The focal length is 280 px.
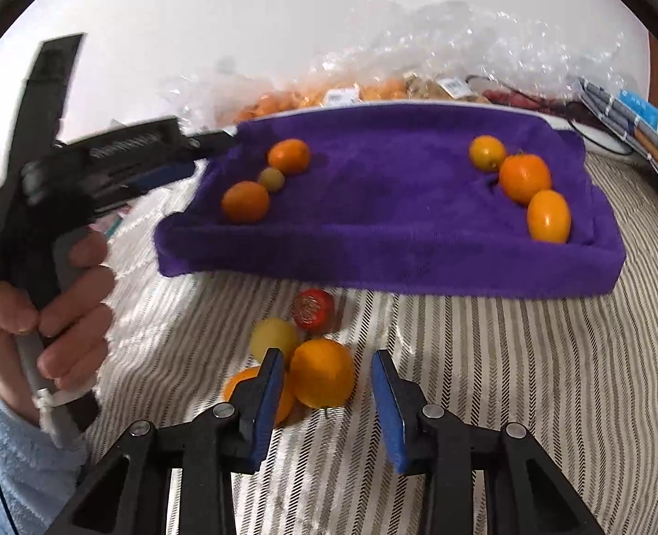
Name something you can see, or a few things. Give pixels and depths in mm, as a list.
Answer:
- orange (322,372): 119 mm
- purple towel (395,229): 143 mm

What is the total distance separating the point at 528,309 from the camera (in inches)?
5.29

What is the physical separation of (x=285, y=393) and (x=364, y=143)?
253 millimetres

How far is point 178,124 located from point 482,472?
0.715 ft

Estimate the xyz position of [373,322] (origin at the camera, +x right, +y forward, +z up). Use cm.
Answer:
(2.5, 15.5, -3.1)

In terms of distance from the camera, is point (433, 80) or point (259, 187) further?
point (433, 80)

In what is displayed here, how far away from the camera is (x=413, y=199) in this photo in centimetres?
20.6

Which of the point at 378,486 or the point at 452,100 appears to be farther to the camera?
the point at 452,100

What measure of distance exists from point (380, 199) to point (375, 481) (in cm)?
18.8

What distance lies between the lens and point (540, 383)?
0.106 meters

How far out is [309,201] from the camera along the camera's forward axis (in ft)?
0.766

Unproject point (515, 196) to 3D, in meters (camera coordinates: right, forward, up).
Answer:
(0.133, 0.168, 0.053)

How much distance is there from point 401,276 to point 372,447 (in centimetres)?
9.1

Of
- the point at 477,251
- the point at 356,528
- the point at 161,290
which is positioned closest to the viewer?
the point at 356,528

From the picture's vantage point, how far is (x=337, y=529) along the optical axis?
87 mm

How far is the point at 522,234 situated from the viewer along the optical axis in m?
0.157

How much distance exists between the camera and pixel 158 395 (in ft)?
0.498

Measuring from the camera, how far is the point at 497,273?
134 mm
